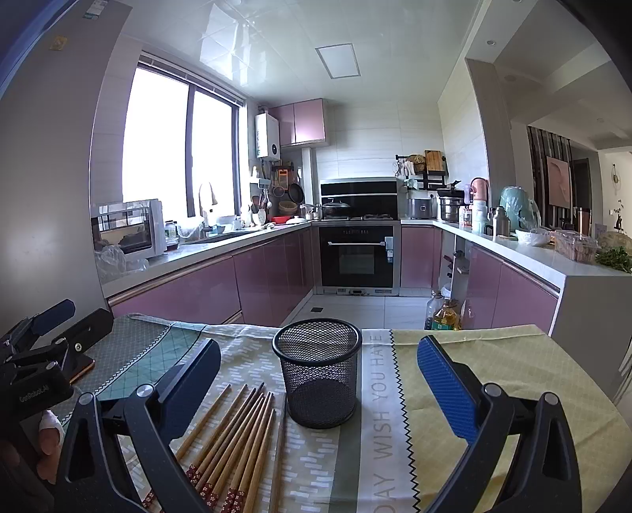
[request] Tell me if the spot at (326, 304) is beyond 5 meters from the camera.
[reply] No.
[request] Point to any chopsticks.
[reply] (233, 442)
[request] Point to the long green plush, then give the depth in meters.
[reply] I can't tell, because I don't see any long green plush.
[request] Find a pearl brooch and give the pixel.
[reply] I don't see the pearl brooch anywhere in the frame.
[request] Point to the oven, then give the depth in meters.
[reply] (358, 255), 2.4 meters
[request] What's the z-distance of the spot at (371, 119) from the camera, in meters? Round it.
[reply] I'd estimate 2.5 meters.
